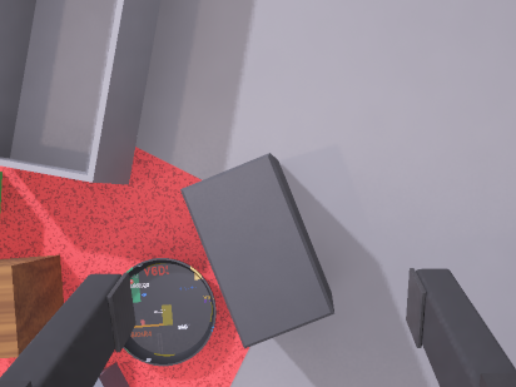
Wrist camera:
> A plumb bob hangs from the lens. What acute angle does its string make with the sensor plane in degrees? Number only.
83
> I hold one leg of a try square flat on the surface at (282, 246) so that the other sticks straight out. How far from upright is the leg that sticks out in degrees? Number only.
0
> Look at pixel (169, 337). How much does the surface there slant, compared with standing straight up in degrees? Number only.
90
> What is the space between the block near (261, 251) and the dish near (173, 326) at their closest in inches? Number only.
0.6
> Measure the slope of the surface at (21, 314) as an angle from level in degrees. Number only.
89
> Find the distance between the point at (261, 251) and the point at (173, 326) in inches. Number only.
3.5
